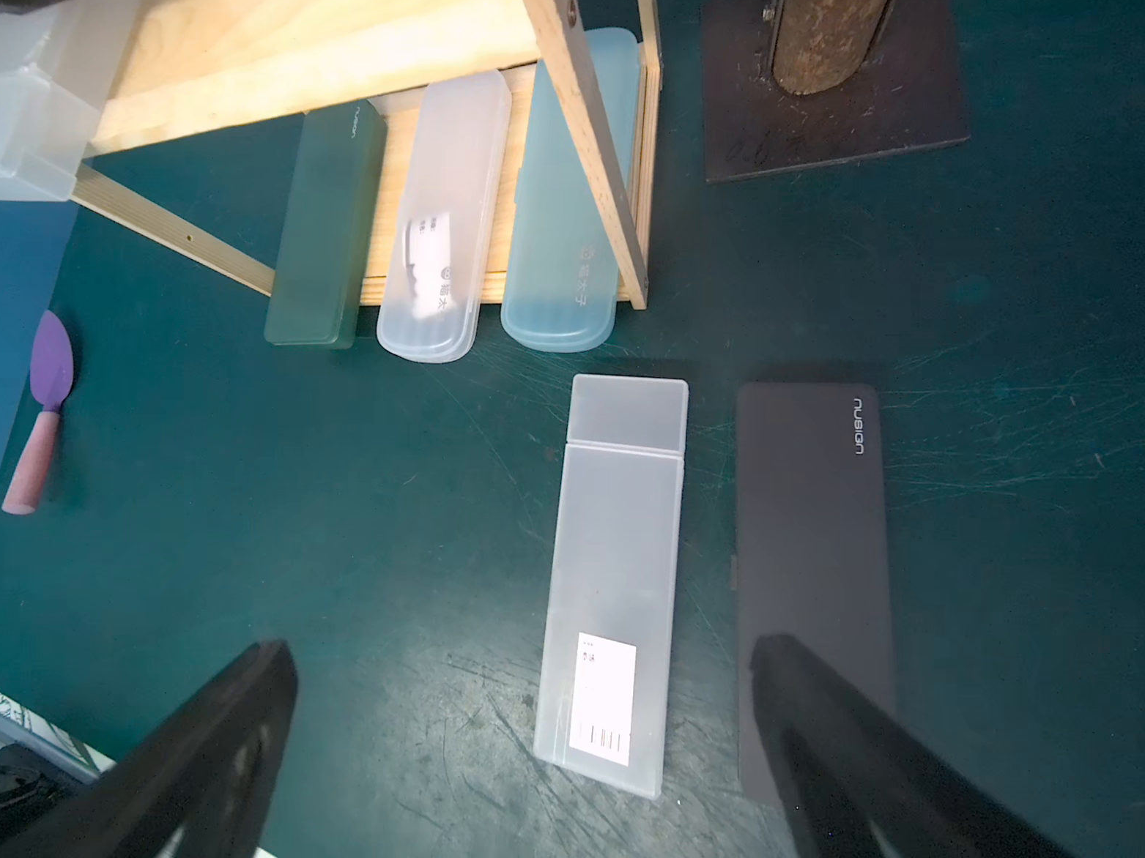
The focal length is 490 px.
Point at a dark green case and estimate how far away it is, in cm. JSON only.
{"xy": [319, 274], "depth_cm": 39.1}
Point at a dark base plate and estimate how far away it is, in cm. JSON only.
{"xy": [895, 109], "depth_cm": 30.4}
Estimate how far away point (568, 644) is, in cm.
29.1
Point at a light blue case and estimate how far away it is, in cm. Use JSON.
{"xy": [563, 270], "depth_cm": 32.2}
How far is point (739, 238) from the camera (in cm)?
32.6
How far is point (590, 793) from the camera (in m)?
0.29
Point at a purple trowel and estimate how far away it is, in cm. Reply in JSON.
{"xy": [50, 368], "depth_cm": 56.6}
